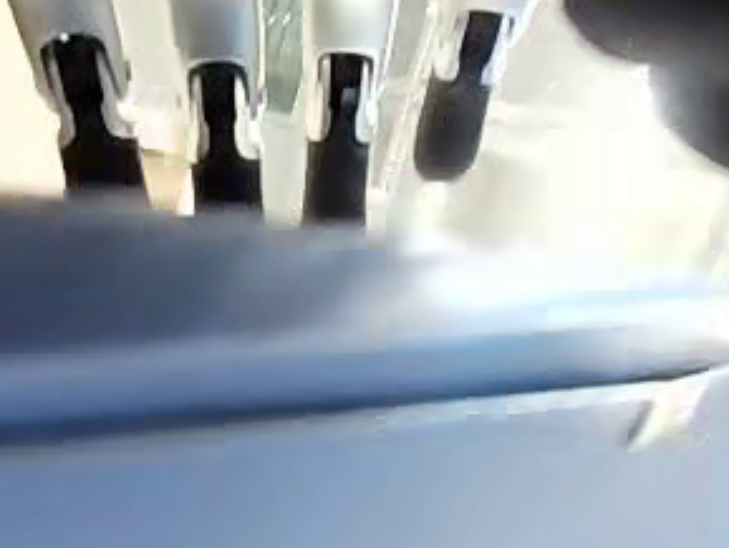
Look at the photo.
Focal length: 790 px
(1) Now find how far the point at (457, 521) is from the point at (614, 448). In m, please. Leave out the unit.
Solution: 0.030
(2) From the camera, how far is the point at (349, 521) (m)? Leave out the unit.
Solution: 0.094
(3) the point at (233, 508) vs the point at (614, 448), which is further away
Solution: point at (614, 448)
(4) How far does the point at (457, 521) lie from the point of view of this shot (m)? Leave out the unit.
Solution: 0.106
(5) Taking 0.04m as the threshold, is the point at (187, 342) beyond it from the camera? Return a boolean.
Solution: True
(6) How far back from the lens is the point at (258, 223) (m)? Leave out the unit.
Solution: 0.096
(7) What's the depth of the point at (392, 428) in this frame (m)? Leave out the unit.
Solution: 0.095
